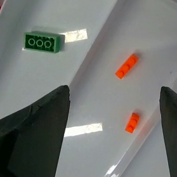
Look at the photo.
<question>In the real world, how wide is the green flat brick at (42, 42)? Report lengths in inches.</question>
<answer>Close to 0.7 inches.</answer>
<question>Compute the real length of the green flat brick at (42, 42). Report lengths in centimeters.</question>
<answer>I'd put the green flat brick at (42, 42) at 3.7 centimeters.</answer>
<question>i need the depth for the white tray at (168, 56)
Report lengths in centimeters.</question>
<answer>Roughly 22.6 centimeters.</answer>
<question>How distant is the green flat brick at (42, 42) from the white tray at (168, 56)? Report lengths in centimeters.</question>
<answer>It's about 11.7 centimeters.</answer>
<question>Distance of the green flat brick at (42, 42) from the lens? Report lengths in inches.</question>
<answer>Depth: 9.1 inches.</answer>
